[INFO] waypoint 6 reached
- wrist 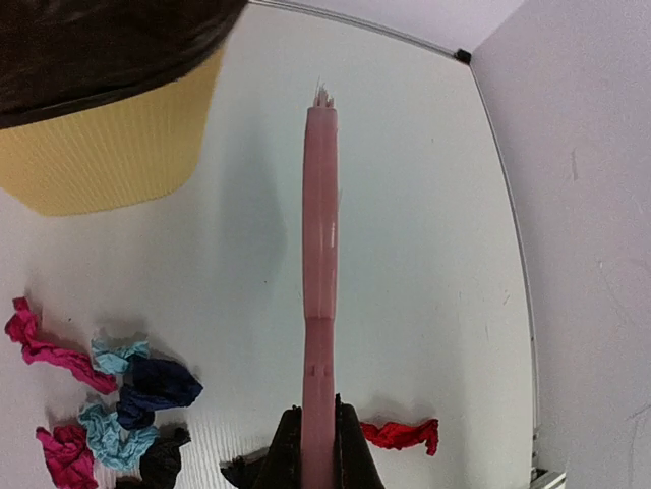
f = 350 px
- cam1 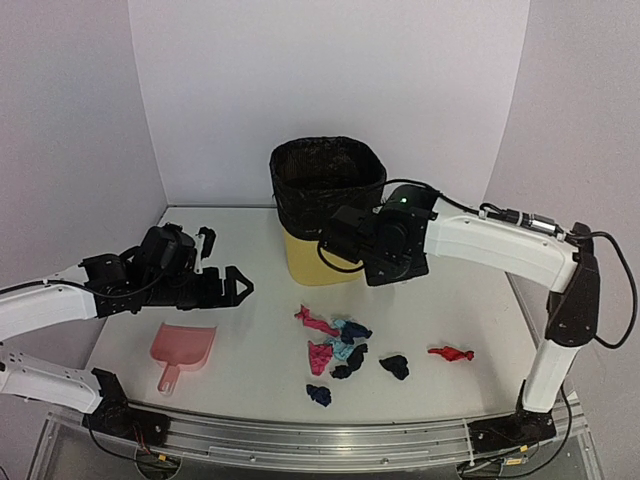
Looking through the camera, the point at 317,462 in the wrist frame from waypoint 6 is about 69 mm away.
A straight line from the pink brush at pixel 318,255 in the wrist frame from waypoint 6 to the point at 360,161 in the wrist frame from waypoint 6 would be 313 mm long.
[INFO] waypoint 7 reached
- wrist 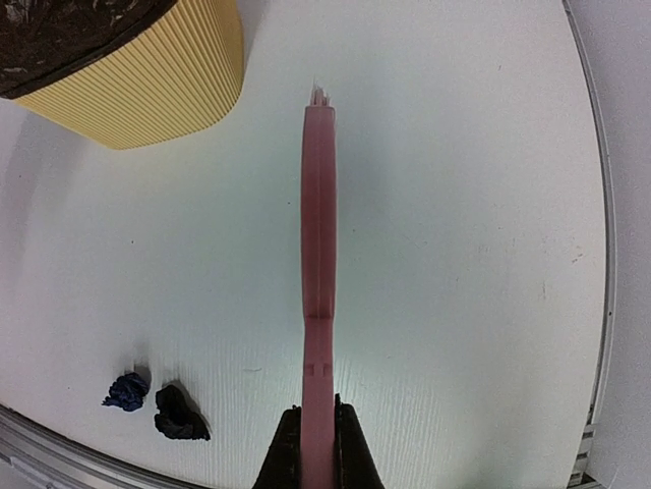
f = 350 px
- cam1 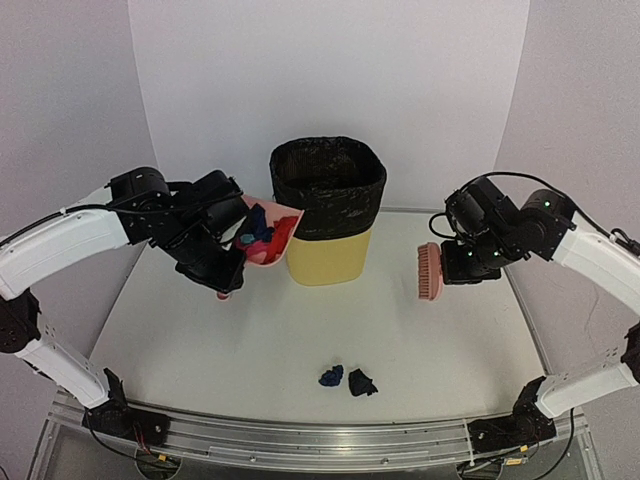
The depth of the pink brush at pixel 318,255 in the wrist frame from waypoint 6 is 100 mm.
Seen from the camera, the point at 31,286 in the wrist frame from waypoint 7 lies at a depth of 342 mm.
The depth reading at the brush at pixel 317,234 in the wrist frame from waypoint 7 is 100 mm.
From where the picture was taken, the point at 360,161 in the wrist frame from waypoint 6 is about 393 mm away.
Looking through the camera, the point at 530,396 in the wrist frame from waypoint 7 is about 296 mm away.
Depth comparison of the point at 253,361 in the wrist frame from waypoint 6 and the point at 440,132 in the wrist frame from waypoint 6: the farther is the point at 440,132 in the wrist frame from waypoint 6.
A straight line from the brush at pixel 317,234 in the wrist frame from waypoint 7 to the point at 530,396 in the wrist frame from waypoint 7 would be 338 mm long.
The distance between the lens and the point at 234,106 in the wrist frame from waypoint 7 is 352 mm.
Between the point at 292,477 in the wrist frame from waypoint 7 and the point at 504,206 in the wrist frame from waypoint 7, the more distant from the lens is the point at 504,206 in the wrist frame from waypoint 7.
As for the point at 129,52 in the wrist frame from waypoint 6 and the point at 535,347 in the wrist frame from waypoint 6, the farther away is the point at 535,347 in the wrist frame from waypoint 6.
